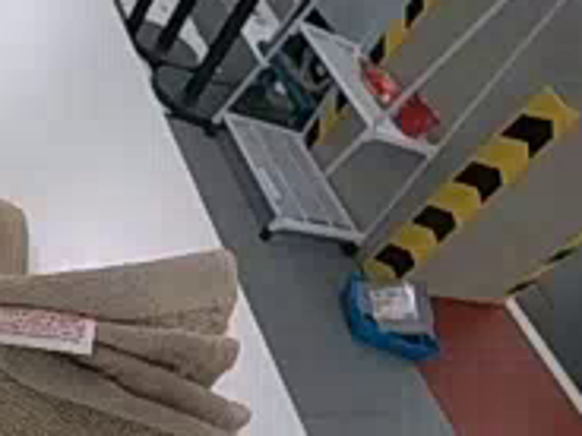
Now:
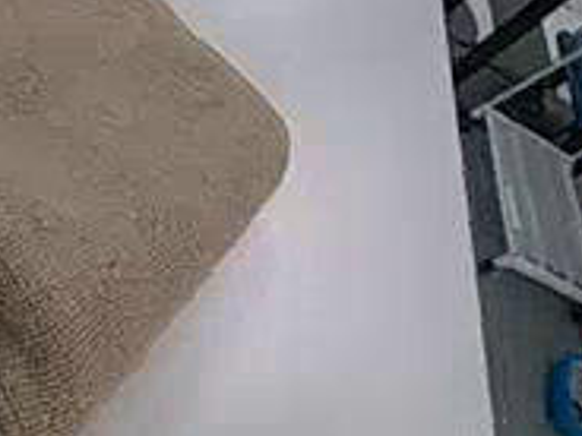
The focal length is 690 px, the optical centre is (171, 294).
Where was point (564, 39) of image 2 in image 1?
[263, 46]
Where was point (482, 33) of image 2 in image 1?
[200, 55]
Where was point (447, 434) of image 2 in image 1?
[190, 243]
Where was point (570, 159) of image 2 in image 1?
[301, 134]
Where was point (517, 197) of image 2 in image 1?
[268, 174]
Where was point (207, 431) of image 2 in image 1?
[51, 255]
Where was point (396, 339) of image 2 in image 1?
[146, 203]
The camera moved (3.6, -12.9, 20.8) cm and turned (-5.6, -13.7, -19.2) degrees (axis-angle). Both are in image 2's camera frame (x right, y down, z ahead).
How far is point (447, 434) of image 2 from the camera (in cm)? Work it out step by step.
Match in image 1: (190, 243)
Lens distortion: small
Without the rotation = (190, 243) rotated by (5.6, 13.7, 19.2) degrees = (386, 210)
Shift in y = 210 - 434 = -224 px
Pixels from centre = 210 - 294 = -84 px
Depth = (focal length * move down - pixels from centre * move ahead) / shift = (690 * (-12.9) - (-84) * 20.8) / (-224) = (-8901 - (-1747.2)) / (-224) = -7153.8 / (-224) = 31.9 cm
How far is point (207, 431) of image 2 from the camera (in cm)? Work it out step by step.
Match in image 1: (51, 255)
Lens distortion: small
Without the rotation = (51, 255) rotated by (5.6, 13.7, 19.2) degrees = (245, 178)
Shift in y = 178 - 431 = -253 px
Pixels from centre = 178 - 294 = -116 px
Depth = (focal length * move down - pixels from centre * move ahead) / shift = (690 * (-12.9) - (-116) * 20.8) / (-253) = (-8901 - (-2412.8)) / (-253) = -6488.2 / (-253) = 25.6 cm
